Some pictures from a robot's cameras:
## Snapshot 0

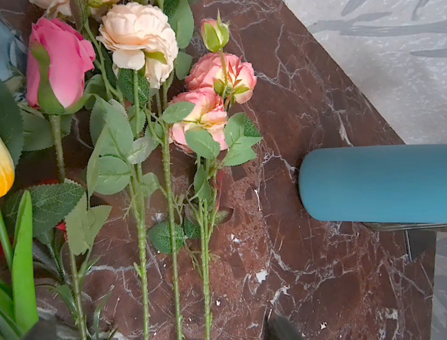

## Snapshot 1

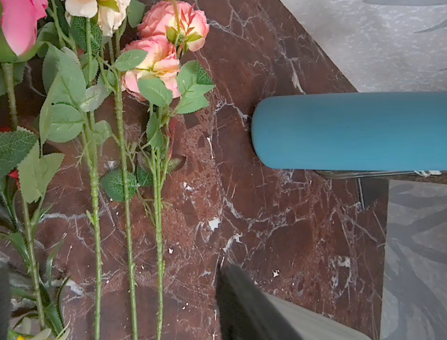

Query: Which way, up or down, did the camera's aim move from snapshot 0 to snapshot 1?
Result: down
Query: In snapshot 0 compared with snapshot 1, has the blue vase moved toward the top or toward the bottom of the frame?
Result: toward the bottom
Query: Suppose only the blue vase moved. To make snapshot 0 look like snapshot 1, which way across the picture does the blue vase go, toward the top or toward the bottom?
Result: toward the top
